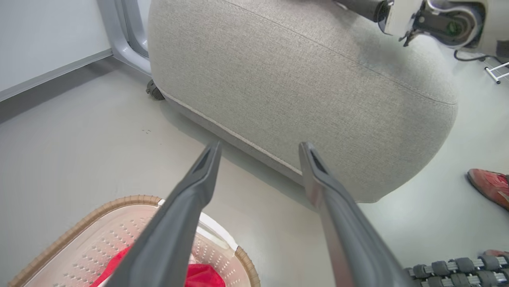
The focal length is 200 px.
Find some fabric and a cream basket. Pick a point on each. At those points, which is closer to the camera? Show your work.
Fabric: pixel (281, 71), depth ≈ 27.9 cm
Cream basket: pixel (69, 264), depth ≈ 21.9 cm
Compare the depths: 21.9 < 27.9
Closer to the camera: cream basket
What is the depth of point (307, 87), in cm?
27.5
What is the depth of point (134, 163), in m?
0.43
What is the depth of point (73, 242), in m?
0.21
